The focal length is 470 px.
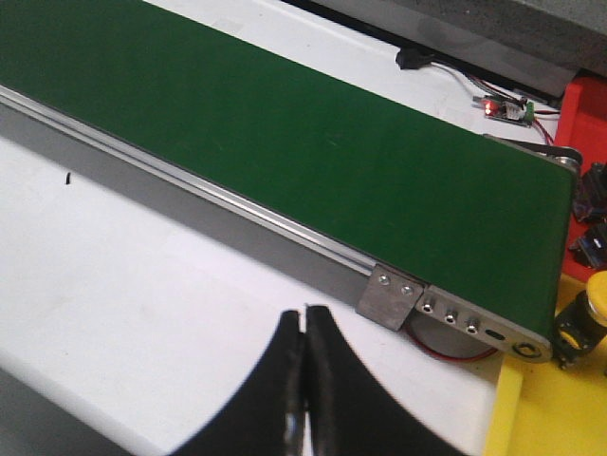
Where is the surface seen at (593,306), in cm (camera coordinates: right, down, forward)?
(17.9, 5.4, 28.8)

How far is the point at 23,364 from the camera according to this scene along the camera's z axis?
302 mm

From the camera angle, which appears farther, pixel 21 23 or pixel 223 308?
pixel 21 23

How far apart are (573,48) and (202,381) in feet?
1.469

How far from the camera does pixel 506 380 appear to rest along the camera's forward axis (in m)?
0.299

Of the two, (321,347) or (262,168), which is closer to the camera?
(321,347)

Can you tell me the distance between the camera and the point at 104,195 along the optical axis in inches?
15.10

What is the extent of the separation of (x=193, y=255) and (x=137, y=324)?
0.065 metres

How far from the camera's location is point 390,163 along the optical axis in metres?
0.343

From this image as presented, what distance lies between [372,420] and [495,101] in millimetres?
487

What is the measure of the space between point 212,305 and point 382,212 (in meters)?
0.139

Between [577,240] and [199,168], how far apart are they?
30.7 cm

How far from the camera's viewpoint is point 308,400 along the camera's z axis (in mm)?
91

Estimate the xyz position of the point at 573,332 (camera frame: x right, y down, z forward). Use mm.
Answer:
(180, 76, 311)

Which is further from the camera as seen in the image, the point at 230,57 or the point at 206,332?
the point at 230,57

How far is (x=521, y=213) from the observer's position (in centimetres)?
32.9

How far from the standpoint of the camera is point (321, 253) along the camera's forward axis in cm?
31.1

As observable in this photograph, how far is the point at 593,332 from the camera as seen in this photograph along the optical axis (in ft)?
0.998

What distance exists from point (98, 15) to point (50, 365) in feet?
0.948

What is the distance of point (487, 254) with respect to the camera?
0.306 m

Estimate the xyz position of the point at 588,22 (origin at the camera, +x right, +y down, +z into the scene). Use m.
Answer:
(0.268, -0.181, 0.438)

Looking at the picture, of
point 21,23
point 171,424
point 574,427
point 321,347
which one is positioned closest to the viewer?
point 321,347

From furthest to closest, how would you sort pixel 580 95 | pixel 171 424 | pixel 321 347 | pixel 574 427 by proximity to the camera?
1. pixel 580 95
2. pixel 574 427
3. pixel 171 424
4. pixel 321 347
